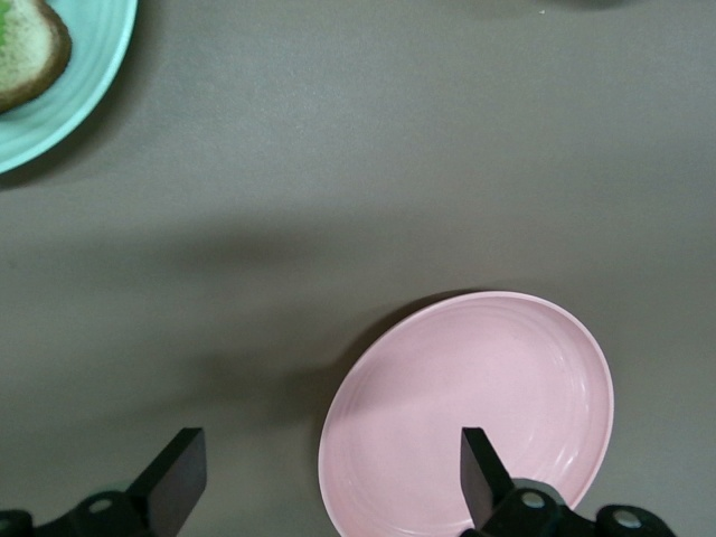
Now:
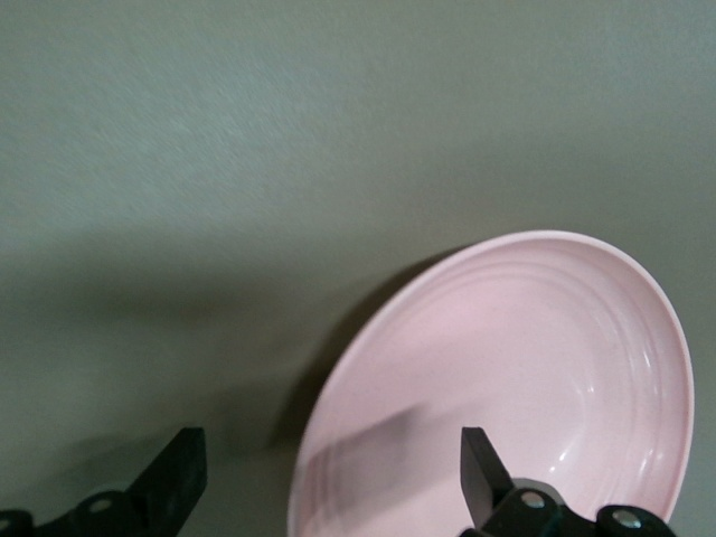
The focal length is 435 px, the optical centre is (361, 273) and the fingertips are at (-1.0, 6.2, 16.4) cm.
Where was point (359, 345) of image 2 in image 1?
[376, 347]
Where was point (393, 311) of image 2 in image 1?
[400, 330]
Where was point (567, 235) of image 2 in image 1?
[537, 299]
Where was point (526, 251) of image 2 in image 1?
[501, 301]
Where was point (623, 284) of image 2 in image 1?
[573, 336]
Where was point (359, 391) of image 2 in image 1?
[372, 379]
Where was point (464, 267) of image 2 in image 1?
[456, 306]
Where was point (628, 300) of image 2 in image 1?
[573, 343]
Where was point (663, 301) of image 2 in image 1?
[600, 356]
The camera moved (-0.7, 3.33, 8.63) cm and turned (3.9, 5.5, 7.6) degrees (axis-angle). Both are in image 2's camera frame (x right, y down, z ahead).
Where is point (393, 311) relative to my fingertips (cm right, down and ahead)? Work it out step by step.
In image 1: (400, 330)
Lens distortion: small
With the camera's turn undone = (400, 330) rotated by (-3.9, -5.5, -7.6) degrees = (368, 357)
Parallax in y = 357 - 311 = 46 px
Pixels from centre = 357 - 273 = 84 px
Depth = (focal length · move down - pixels from centre · move ahead) / parallax = (435 · 3.33 - 84 · 8.63) / 46 = (1448.55 - 724.92) / 46 = 723.63 / 46 = 15.7 cm
Right of the camera = (x - centre x) · depth / focal length = (393 - 361) · 15.7 / 435 = 1.2 cm
Down from the camera = (y - centre y) · depth / focal length = (311 - 273) · 15.7 / 435 = 1.4 cm
Offset = (right, down, depth) - fingertips = (1.2, 1.4, 15.7) - (-1.0, 6.2, 16.4) = (2.2, -4.8, -0.7) cm
Between the fingers? no
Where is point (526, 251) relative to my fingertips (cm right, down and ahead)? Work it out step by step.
In image 1: (501, 301)
Lens distortion: small
With the camera's turn undone = (501, 301) rotated by (-3.9, -5.5, -7.6) degrees = (461, 314)
Parallax in x = 461 - 526 = -65 px
Pixels from centre = 461 - 361 = 100 px
Depth = (focal length · move right - pixels from centre · move ahead) / parallax = (435 · (-0.7) - 100 · 8.63) / (-65) = (-304.5 - 863) / (-65) = -1167.5 / (-65) = 18.0 cm
Right of the camera = (x - centre x) · depth / focal length = (526 - 361) · 18.0 / 435 = 6.8 cm
Down from the camera = (y - centre y) · depth / focal length = (251 - 273) · 18.0 / 435 = -0.9 cm
Offset = (right, down, depth) - fingertips = (6.8, -0.9, 18.0) - (-1.0, 6.2, 16.4) = (7.8, -7.1, 1.6) cm
Between the fingers? no
